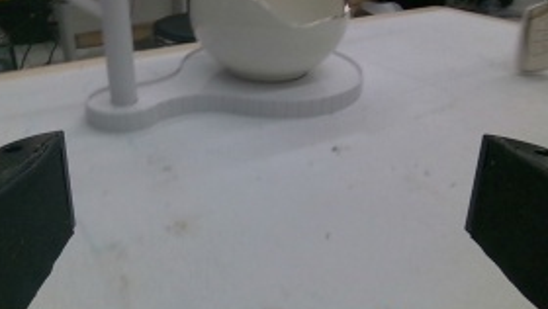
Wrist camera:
Question: How far off is the point at <468, 298> from whoever took this picture? I need it in m. No need to be exact.
Answer: 0.20

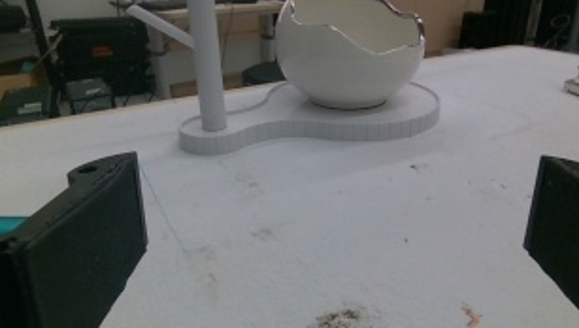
Question: How far off is the point at <66, 230> from whoever took this picture? I need it in m. No need to be exact.
Answer: 0.07

